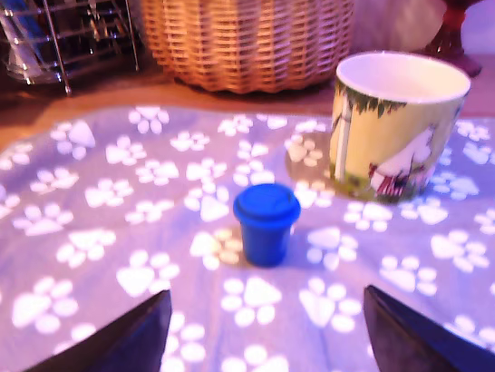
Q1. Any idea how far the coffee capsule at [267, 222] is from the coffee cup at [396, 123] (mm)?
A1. A string stretched from the coffee capsule at [267, 222] to the coffee cup at [396, 123] would measure 101 millimetres.

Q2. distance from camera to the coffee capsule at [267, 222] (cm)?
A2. The camera is separated from the coffee capsule at [267, 222] by 20.8 centimetres.

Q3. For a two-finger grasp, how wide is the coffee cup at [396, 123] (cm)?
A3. The width of the coffee cup at [396, 123] is 7.1 centimetres.

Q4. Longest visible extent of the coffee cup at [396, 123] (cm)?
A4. Judging from the image, the coffee cup at [396, 123] is about 10.7 centimetres long.

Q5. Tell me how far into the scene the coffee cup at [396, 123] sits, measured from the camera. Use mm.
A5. The distance between the lens and the coffee cup at [396, 123] is 241 millimetres.

